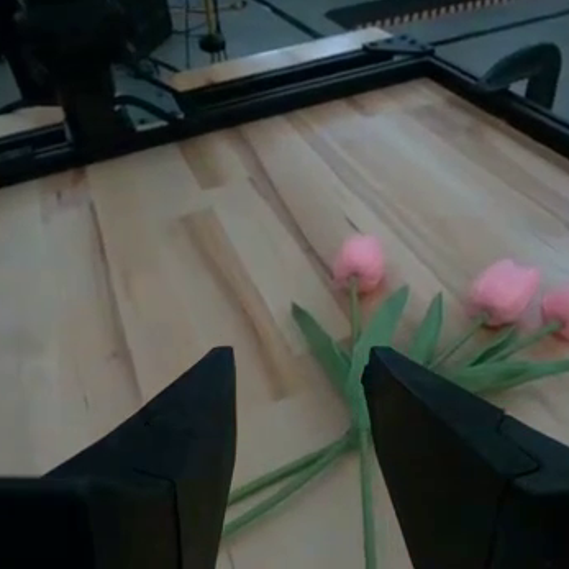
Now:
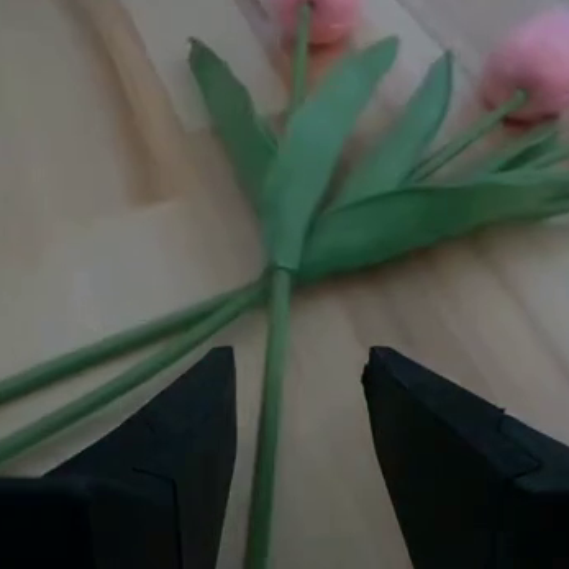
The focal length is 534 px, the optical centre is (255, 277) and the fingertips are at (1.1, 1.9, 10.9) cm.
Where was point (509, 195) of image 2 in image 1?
[474, 381]
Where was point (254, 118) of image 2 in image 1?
[333, 345]
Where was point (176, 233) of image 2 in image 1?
[295, 416]
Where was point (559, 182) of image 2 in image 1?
[504, 371]
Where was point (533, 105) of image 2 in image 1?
[495, 320]
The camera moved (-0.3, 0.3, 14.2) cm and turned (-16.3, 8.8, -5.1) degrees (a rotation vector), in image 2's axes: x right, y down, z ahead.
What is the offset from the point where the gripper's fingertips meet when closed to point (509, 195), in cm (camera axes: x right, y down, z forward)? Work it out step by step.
In image 1: (474, 381)
Lens distortion: small
With the camera's turn undone = (474, 381) rotated by (16.3, -8.8, 5.1) degrees = (377, 241)
Parallax in x = 377 - 509 = -132 px
Pixels from centre = 377 - 255 = 122 px
Depth = (focal length × move right - pixels from centre × move ahead) / parallax = (534 × (-0.3) - 122 × 14.2) / (-132) = (-160.2 - 1732.4) / (-132) = -1892.6 / (-132) = 14.3 cm
Right of the camera = (x - centre x) × depth / focal length = (509 - 255) × 14.3 / 534 = 6.8 cm
Down from the camera = (y - centre y) × depth / focal length = (195 - 277) × 14.3 / 534 = -2.2 cm
Offset = (right, down, depth) - fingertips = (6.8, -2.2, 14.3) - (1.1, 1.9, 10.9) = (5.7, -4.1, 3.4) cm
Between the fingers? no
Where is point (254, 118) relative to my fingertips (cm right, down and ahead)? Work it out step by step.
In image 1: (333, 345)
Lens distortion: small
With the camera's turn undone = (333, 345) rotated by (16.3, -8.8, 5.1) degrees = (251, 195)
Parallax in y = 195 - 118 = 77 px
Pixels from centre = 195 - 277 = -82 px
Depth = (focal length × move down - pixels from centre × move ahead) / parallax = (534 × 0.3 - (-82) × 14.2) / 77 = (160.2 - (-1164.4)) / 77 = 1324.6 / 77 = 17.2 cm
Right of the camera = (x - centre x) × depth / focal length = (254 - 255) × 17.2 / 534 = 0.0 cm
Down from the camera = (y - centre y) × depth / focal length = (118 - 277) × 17.2 / 534 = -5.1 cm
Offset = (right, down, depth) - fingertips = (0.0, -5.1, 17.2) - (1.1, 1.9, 10.9) = (-1.1, -7.0, 6.3) cm
Between the fingers? no
